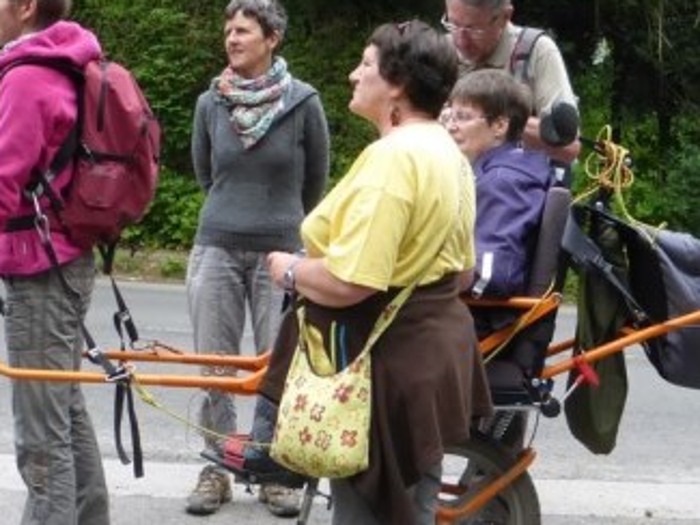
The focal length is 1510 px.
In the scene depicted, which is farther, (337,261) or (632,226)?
(632,226)

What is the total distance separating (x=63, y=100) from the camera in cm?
453

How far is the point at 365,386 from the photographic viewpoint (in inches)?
145

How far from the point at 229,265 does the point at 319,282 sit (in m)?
2.28

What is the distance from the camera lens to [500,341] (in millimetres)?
4582

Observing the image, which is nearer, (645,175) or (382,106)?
(382,106)

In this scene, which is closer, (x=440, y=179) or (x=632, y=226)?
(x=440, y=179)

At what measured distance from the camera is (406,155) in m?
3.59

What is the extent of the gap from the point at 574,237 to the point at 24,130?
1.67 metres

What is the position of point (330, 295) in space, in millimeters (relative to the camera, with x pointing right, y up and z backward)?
(-46, -80, -3641)

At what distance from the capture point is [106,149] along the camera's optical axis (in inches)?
183

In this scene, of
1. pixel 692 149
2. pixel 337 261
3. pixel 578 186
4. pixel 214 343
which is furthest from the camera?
pixel 692 149

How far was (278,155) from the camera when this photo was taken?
5859 mm

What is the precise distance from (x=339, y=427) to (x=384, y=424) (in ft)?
0.38

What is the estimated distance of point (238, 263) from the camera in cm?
589

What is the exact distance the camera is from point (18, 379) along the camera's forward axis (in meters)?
4.54

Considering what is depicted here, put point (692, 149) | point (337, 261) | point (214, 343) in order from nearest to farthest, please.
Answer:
1. point (337, 261)
2. point (214, 343)
3. point (692, 149)

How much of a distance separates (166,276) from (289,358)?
9.97m

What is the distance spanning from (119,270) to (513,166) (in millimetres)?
9795

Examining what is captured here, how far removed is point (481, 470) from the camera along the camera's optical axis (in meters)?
4.78

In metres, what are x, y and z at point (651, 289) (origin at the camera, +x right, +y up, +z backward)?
(0.94, -0.08, -4.71)

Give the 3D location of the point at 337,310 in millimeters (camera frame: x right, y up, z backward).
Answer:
(-32, -120, -3730)

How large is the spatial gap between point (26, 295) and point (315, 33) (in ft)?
35.7
